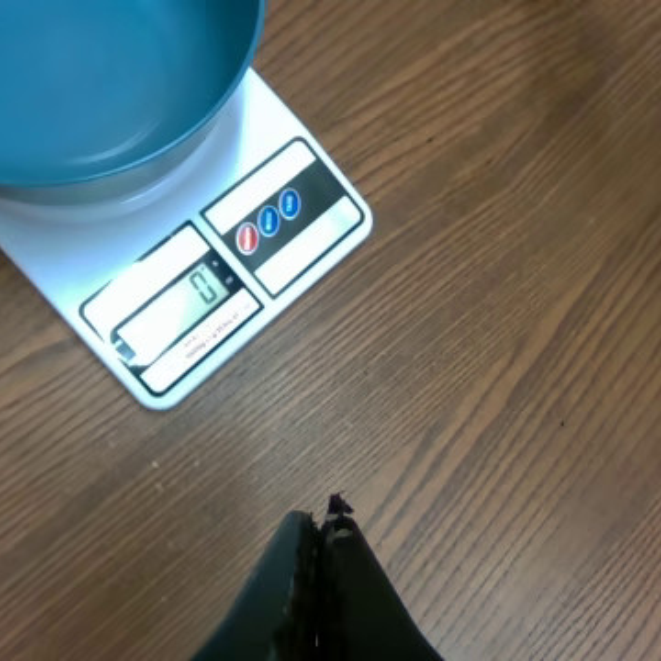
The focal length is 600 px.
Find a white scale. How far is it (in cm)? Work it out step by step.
Location: (166, 267)
Endpoints: (50, 302), (278, 100)
Span in the image = sqrt((278 - 50)^2 + (302 - 100)^2) = 305 px
True span ≈ 15.0 cm
Depth = focal length * true span / span in the image = 600 * 15.0 / 305 = 29.5 cm
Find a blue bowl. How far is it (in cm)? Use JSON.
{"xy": [19, 92], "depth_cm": 26.3}
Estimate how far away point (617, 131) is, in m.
0.376
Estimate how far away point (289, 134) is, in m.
0.305
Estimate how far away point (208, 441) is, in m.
0.293
